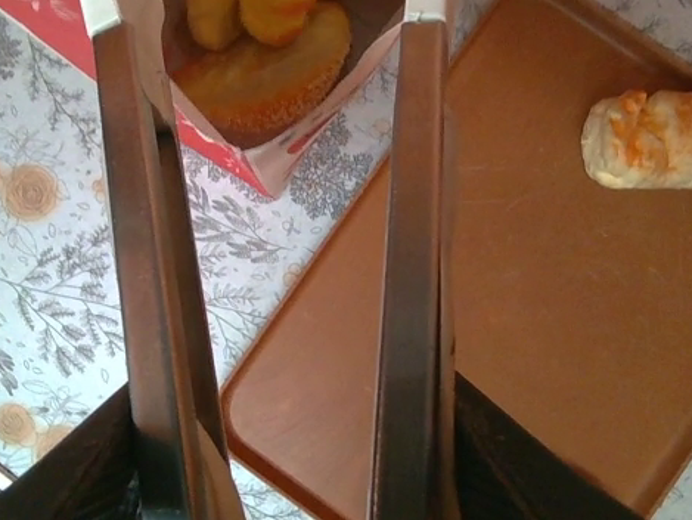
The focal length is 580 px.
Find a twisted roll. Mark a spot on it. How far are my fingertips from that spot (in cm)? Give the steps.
Where the fingertips would meet: at (293, 399), depth ≈ 9.6 cm
Twisted roll: at (667, 138), depth ≈ 33.9 cm
Forward = object depth - fingertip depth = 33.9 - 9.6 = 24.3 cm
Right of the fingertips ≈ 22.8 cm
Down from the fingertips ≈ -7.3 cm
Straight-line distance = √(forward² + right² + down²) = √(24.3² + 22.8² + (-7.3)²) = 34.1 cm
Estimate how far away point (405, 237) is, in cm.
7.9
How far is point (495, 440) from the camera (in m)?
0.067
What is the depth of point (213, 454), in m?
0.080
